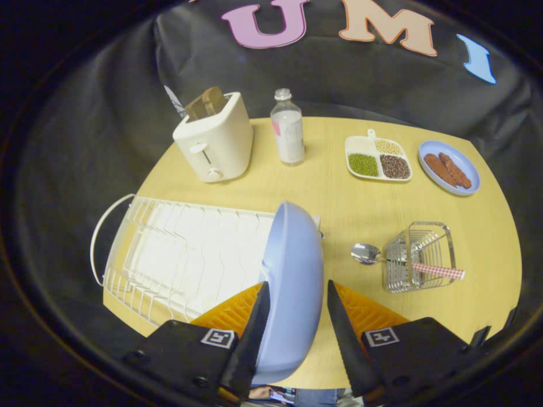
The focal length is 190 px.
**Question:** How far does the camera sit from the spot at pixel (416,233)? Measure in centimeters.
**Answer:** 21.8 centimeters

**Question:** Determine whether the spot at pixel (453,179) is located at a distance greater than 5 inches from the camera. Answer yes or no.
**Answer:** Yes

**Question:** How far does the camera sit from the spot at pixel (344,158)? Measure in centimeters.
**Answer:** 42.8 centimeters

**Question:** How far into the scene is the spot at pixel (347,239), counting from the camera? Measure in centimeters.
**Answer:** 30.8 centimeters

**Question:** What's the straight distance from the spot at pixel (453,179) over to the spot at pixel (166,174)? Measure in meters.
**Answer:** 0.816 meters

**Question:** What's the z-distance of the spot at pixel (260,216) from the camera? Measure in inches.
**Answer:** 14.5 inches

